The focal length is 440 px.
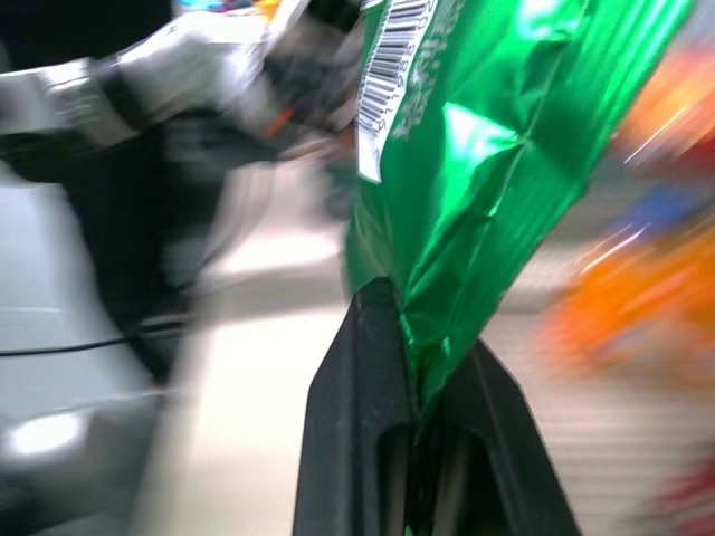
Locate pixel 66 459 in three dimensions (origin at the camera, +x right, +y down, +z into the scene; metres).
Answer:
(-0.236, 0.160, 0.357)

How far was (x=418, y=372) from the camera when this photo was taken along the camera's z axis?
0.067 m

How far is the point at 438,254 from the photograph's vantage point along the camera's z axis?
0.065 m

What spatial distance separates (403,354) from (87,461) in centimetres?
41.5

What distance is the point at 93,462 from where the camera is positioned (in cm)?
37.6

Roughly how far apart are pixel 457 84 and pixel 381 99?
4.4 cm

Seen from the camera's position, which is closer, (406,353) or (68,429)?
(406,353)

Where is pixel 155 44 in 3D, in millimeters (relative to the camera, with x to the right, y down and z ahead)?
(-141, -160, 312)

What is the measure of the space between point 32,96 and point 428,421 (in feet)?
1.185

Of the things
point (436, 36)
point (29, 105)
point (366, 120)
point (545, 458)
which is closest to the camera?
point (545, 458)

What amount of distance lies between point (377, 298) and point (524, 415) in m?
0.029

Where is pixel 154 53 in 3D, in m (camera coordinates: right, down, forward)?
(-0.142, -0.153, 0.311)

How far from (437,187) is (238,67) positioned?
0.971 feet

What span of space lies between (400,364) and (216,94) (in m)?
0.323

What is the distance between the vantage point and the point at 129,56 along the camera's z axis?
0.313 m

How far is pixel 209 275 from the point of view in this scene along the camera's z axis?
48.6cm

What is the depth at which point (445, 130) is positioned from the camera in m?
0.073

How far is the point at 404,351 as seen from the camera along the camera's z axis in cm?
6.7

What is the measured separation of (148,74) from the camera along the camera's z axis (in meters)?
0.314

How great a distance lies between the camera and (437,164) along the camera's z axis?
72 millimetres

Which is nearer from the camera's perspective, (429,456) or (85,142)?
(429,456)

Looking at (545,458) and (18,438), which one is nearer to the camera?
(545,458)

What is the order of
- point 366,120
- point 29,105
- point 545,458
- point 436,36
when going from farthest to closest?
1. point 29,105
2. point 366,120
3. point 436,36
4. point 545,458
